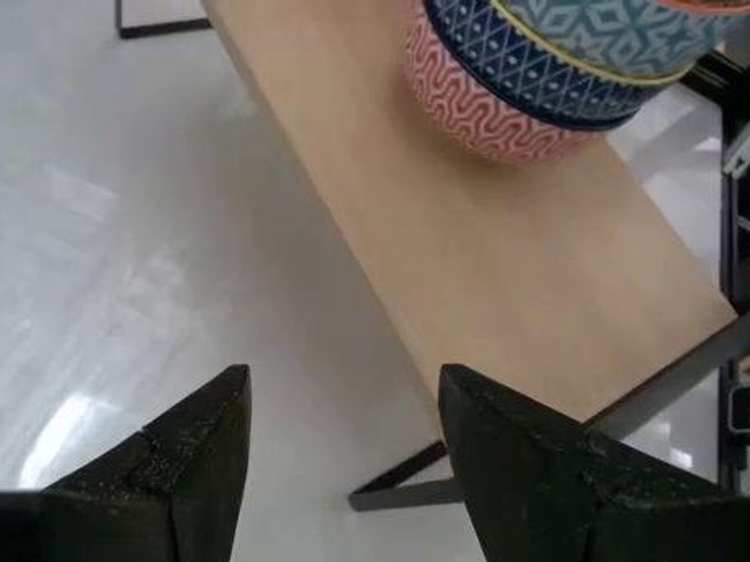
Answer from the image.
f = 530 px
Say the move that gets the fingers lined up with the blue-grey patterned bowl seen at column 551, row 83. Measure in millimeters. Answer in a sentence.
Getting the TCP in line with the blue-grey patterned bowl seen at column 551, row 83 takes 85 millimeters to the right and 64 millimeters up.
Should the gripper go up or down in the onboard camera view so it's aimed squarely at the plain red bowl seen at column 486, row 124? Answer in a sentence.
In the camera picture, the jaws need to travel toward the plain red bowl seen at column 486, row 124 by going up.
Estimate how much forward motion is left before the fingertips draw even with the plain red bowl seen at column 486, row 124. Measure in millimeters. Answer in a sentence.
Looking down the gripper's axis, the fingertips are behind the plain red bowl seen at column 486, row 124 by 140 millimeters.
What's the distance from my viewpoint to the blue-grey patterned bowl seen at column 551, row 83, in millimeters? Answer in a sentence.
The z-distance from the camera to the blue-grey patterned bowl seen at column 551, row 83 is 198 millimeters.
Is the gripper currently to the right of the plain red bowl seen at column 486, row 124, so that it must move left?
nope
